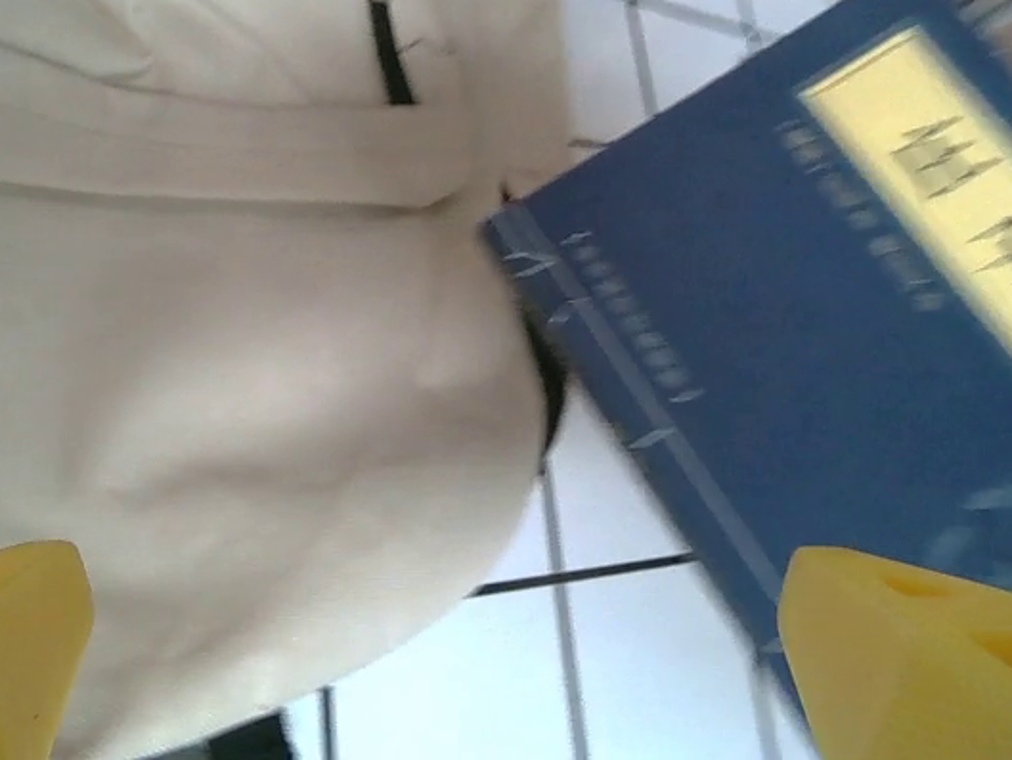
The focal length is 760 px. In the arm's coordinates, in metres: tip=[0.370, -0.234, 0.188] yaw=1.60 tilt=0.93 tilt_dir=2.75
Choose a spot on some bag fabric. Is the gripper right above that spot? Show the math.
Bag fabric: pixel (165, 305)
Where the gripper would land: (200, 582)
Error right in the image ≈ -0.013 m
Error up in the image ≈ 0.086 m
Image right, in the arm's axes = (cos(yaw), sin(yaw)) = (cos(1.60), sin(1.60)) = (-0.029, 1.000)
Image up, in the arm's axes = (-sin(yaw), cos(yaw)) = (-1.000, -0.029)
Move = error right × image right + error up × image up = -0.013 × (-0.029, 1.000) + 0.086 × (-1.000, -0.029) = (-0.086, -0.015) m
New position = tip + move = (0.370, -0.234) + (-0.086, -0.015) = (0.284, -0.249) m
Distance to move = √((-0.086)² + (-0.015)²) = 0.087 m
Lined up (within 0.02 m)? 0.087 ≥ 0.02, so no
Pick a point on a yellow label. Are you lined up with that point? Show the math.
Yellow label: pixel (917, 129)
Where the gripper would land: (200, 582)
Error right in the image ≈ 0.129 m
Error up in the image ≈ 0.102 m
Image right, in the arm's axes = (cos(yaw), sin(yaw)) = (cos(1.60), sin(1.60)) = (-0.029, 1.000)
Image up, in the arm's axes = (-sin(yaw), cos(yaw)) = (-1.000, -0.029)
Move = error right × image right + error up × image up = 0.129 × (-0.029, 1.000) + 0.102 × (-1.000, -0.029) = (-0.106, 0.126) m
New position = tip + move = (0.370, -0.234) + (-0.106, 0.126) = (0.264, -0.108) m
Distance to move = √((-0.106)² + 0.126²) = 0.165 m
Lined up (within 0.02 m)? 0.165 ≥ 0.02, so no
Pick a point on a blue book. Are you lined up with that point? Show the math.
Blue book: pixel (785, 282)
Where the gripper would land: (200, 582)
Error right in the image ≈ 0.105 m
Error up in the image ≈ 0.067 m
Image right, in the arm's axes = (cos(yaw), sin(yaw)) = (cos(1.60), sin(1.60)) = (-0.029, 1.000)
Image up, in the arm's axes = (-sin(yaw), cos(yaw)) = (-1.000, -0.029)
Move = error right × image right + error up × image up = 0.105 × (-0.029, 1.000) + 0.067 × (-1.000, -0.029) = (-0.070, 0.103) m
New position = tip + move = (0.370, -0.234) + (-0.070, 0.103) = (0.300, -0.131) m
Distance to move = √((-0.070)² + 0.103²) = 0.125 m
Lined up (within 0.02 m)? 0.125 ≥ 0.02, so no
